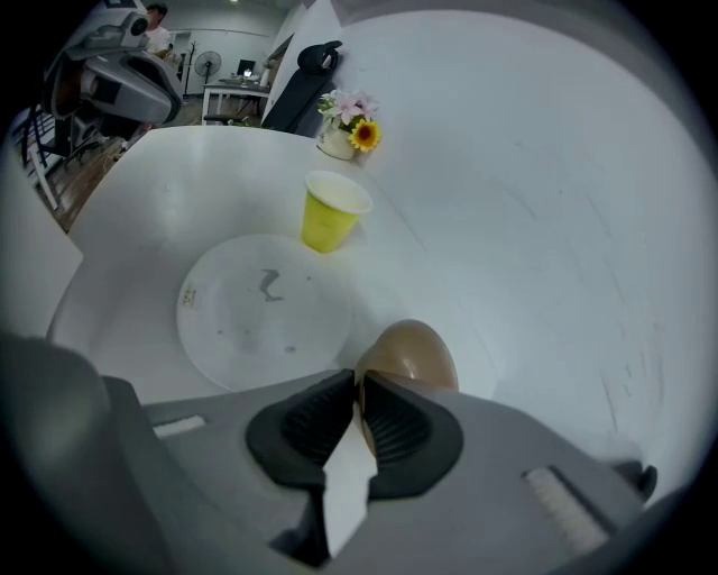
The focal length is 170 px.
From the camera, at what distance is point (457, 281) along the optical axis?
30.4cm

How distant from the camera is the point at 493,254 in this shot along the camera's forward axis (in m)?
0.242

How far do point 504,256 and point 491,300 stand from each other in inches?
3.09

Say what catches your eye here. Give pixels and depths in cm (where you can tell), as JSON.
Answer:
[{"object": "yellow cup", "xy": [331, 212], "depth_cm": 15.3}, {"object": "white plate", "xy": [259, 315], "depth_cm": 13.5}, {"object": "brown bowl", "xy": [413, 348]}]

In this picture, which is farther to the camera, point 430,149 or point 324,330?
point 430,149

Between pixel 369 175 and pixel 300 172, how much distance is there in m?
0.227

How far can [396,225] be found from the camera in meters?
0.340

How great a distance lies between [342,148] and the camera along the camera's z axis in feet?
1.289

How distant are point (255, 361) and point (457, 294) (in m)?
0.336

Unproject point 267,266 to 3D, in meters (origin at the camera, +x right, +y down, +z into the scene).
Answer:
(-0.094, -0.020, 0.159)

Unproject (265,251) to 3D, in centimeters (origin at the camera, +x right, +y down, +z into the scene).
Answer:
(-10.1, -3.7, 16.4)

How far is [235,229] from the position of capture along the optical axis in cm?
16.5

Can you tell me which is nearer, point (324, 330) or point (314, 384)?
point (314, 384)

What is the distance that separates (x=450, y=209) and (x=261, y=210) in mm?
322

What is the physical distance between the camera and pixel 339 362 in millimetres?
148

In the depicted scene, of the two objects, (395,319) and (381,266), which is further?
(381,266)

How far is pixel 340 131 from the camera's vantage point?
35.2 cm

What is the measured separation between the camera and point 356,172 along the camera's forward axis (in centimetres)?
41.0
